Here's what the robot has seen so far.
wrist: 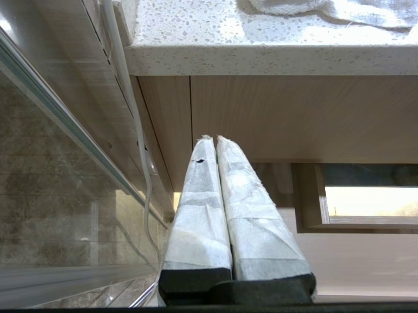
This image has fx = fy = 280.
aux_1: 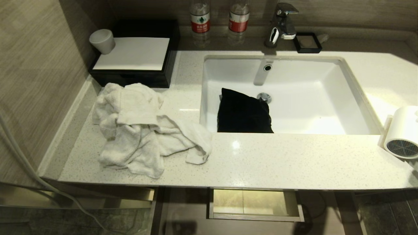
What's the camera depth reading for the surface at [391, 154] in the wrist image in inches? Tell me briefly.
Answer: Close to 20.6 inches.
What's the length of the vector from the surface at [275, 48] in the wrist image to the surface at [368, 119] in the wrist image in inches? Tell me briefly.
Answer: I'd say 9.2 inches.
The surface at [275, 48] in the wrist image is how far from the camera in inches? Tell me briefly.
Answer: Maybe 8.5 inches.
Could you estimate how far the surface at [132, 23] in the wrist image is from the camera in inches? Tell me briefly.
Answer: I'd say 7.9 inches.
